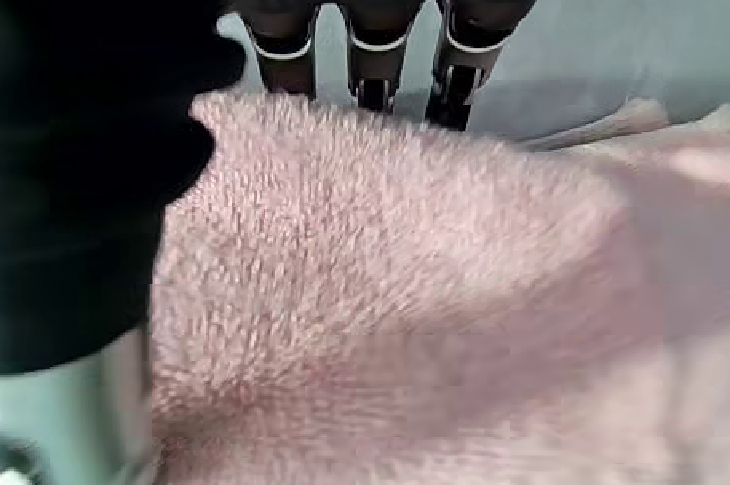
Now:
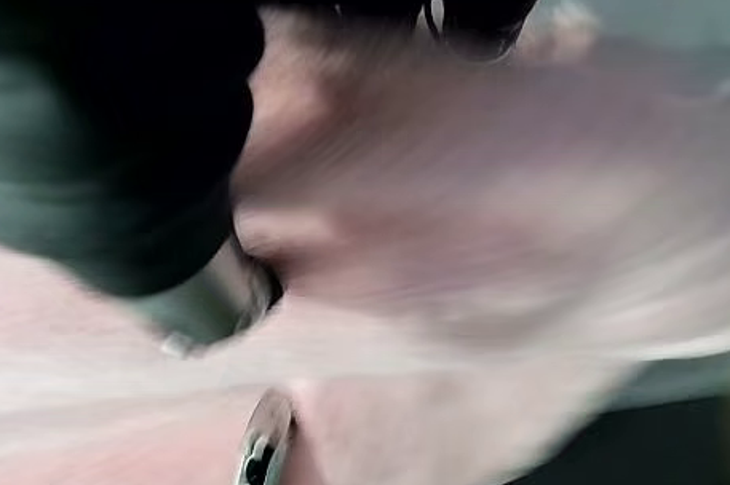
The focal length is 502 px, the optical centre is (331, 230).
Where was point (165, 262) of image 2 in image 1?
on the gripper
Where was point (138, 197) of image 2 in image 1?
on the gripper
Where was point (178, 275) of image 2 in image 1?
on the gripper
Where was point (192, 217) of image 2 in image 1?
on the gripper
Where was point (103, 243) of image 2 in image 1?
on the gripper
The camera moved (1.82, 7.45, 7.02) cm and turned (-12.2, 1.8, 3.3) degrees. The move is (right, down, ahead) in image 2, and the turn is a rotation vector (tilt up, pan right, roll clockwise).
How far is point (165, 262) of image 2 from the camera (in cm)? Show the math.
Match in image 1: it moves with the camera, so can't triangulate
Depth by eye ~ 8.6 cm
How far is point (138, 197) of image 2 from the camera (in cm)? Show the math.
Match in image 1: it moves with the camera, so can't triangulate
Depth by eye ~ 6.9 cm
